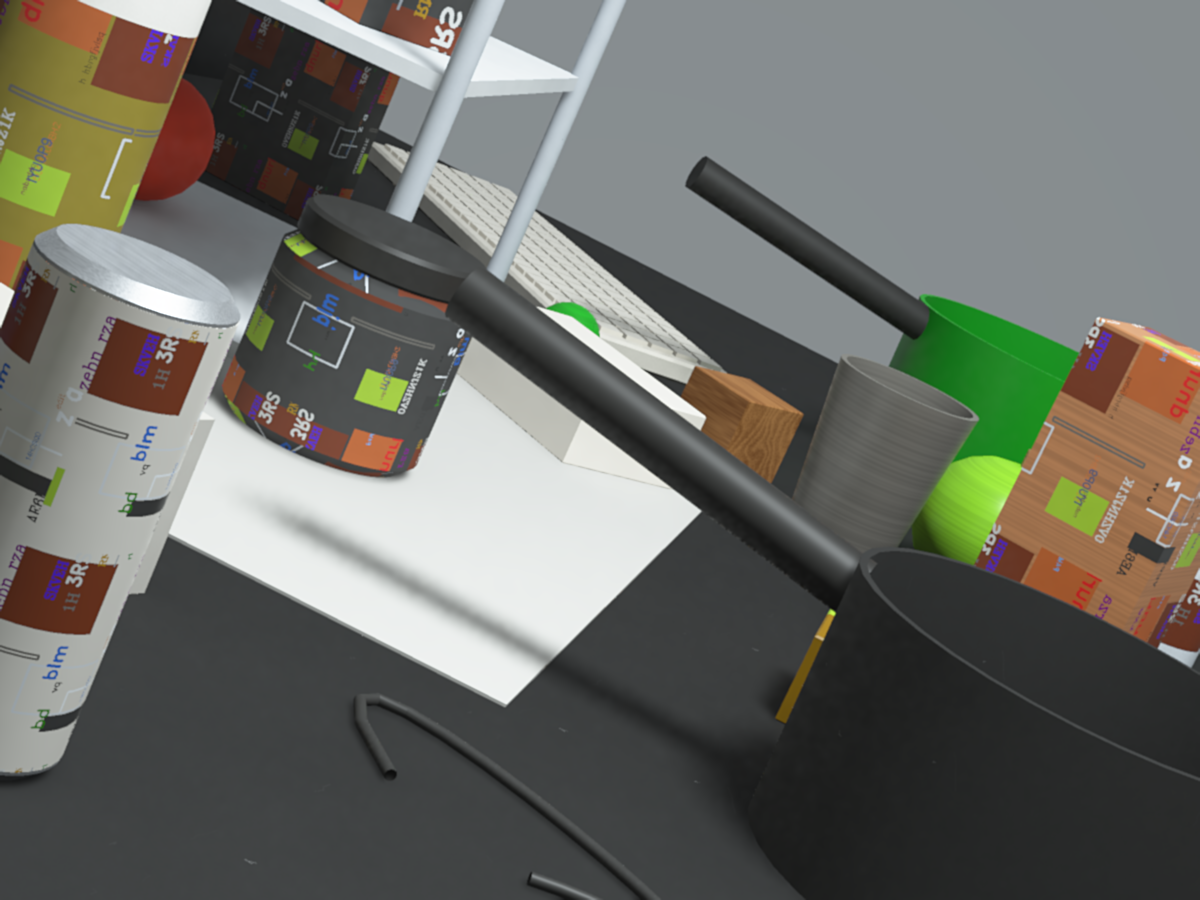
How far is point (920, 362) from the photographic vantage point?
4.543 ft

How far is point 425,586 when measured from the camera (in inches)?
34.18

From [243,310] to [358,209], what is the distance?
15.2 centimetres

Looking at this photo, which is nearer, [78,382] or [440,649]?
[78,382]

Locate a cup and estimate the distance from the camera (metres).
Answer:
(879,452), 1.124 metres

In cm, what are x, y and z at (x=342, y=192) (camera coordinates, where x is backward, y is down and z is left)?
(-145.6, -16.2, 16.2)

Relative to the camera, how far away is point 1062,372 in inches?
59.82

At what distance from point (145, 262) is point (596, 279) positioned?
1.046 m

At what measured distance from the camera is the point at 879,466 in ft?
3.693

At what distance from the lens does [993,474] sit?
1209mm

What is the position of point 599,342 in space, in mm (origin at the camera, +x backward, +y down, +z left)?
(-1240, -58, 0)

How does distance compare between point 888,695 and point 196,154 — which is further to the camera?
point 196,154

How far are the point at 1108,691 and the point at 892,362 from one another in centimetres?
59.3

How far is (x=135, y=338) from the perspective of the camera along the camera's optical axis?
54.7 cm

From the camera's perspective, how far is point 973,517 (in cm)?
119.8

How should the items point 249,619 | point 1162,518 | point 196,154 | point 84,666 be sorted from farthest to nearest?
point 196,154 → point 1162,518 → point 249,619 → point 84,666

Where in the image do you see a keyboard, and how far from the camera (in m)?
[548, 266], 1.575 m

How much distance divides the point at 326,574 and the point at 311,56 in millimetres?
667

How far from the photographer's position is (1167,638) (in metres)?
1.260
